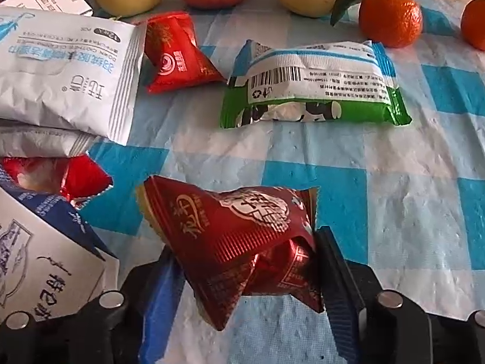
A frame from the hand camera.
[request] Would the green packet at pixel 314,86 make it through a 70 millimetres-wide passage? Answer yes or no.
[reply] yes
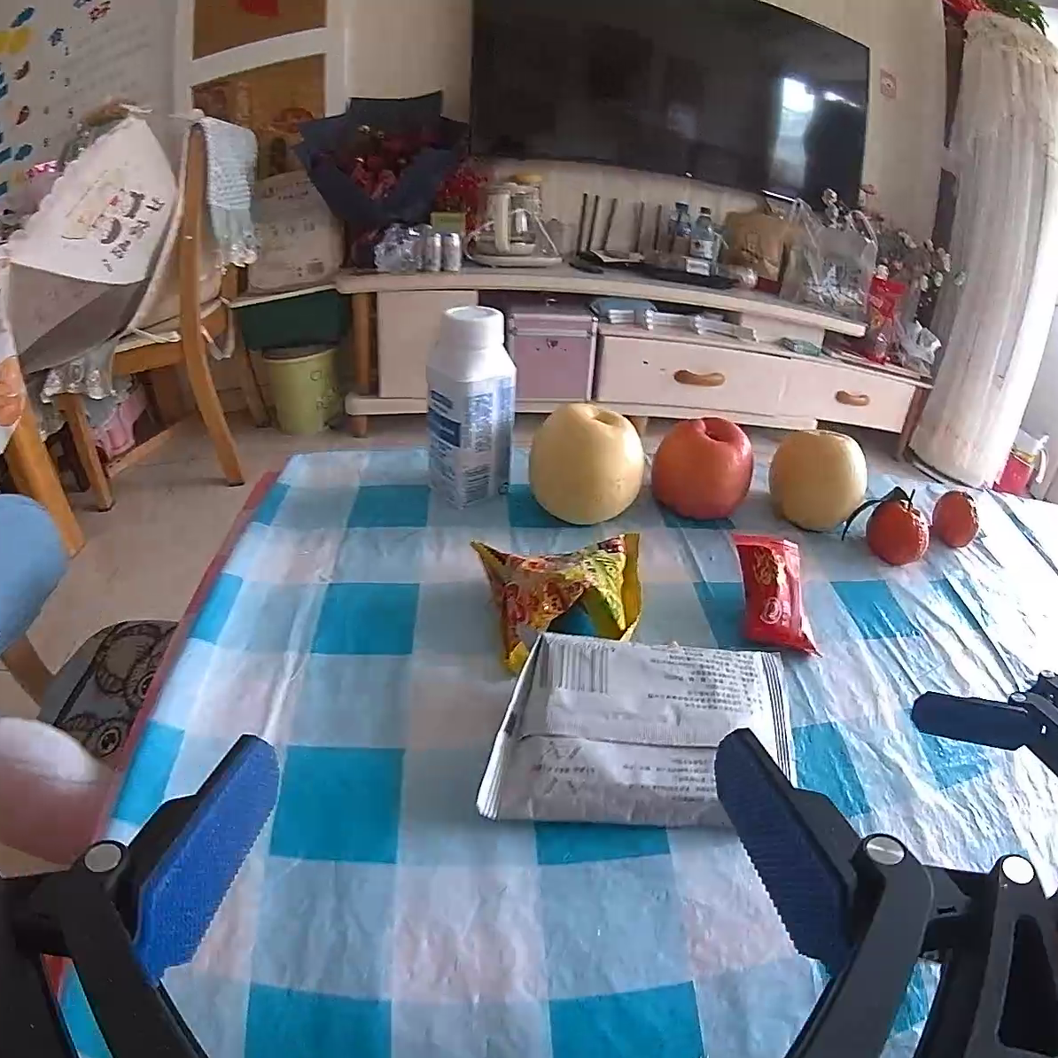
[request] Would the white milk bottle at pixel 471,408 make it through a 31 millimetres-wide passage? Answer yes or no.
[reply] no
